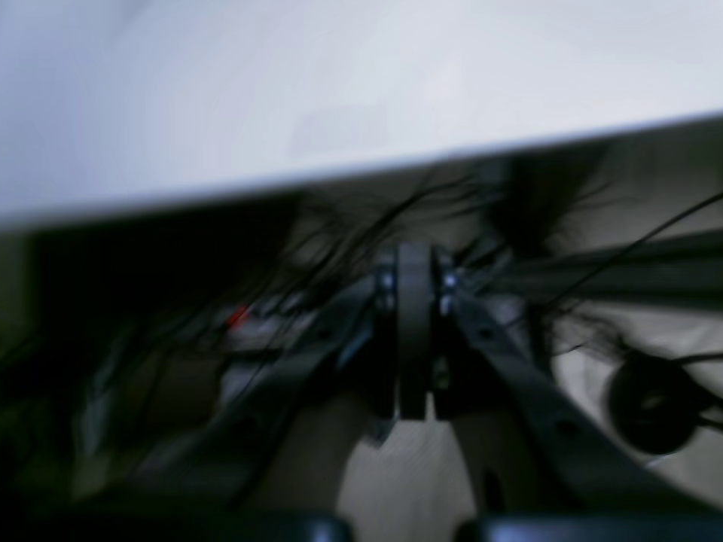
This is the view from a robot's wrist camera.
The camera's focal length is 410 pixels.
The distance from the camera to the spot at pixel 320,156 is 146 millimeters.
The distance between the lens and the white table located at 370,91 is 144 millimeters.
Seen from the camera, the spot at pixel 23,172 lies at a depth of 160 millimeters.
